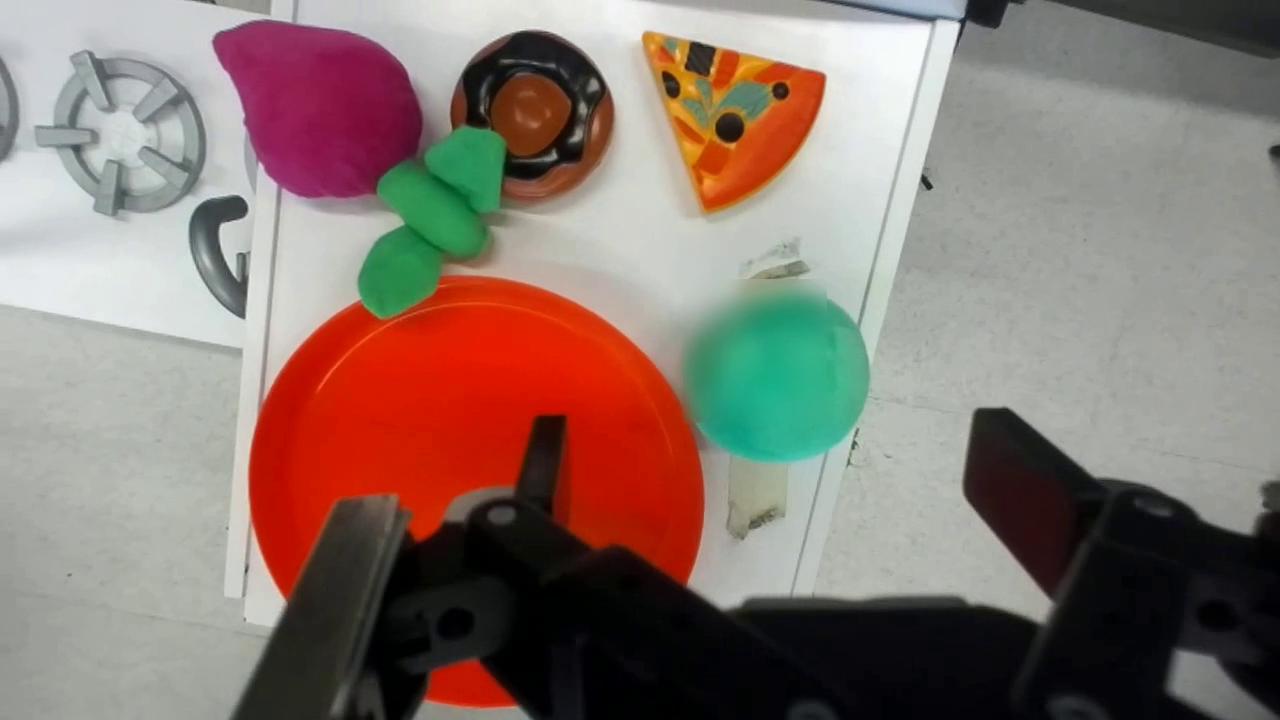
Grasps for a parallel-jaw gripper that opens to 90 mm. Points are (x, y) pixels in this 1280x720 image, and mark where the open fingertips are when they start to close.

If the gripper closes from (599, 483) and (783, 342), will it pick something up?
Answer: No

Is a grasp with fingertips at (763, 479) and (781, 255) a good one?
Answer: Yes

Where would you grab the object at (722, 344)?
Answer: [[679, 442], [869, 295]]

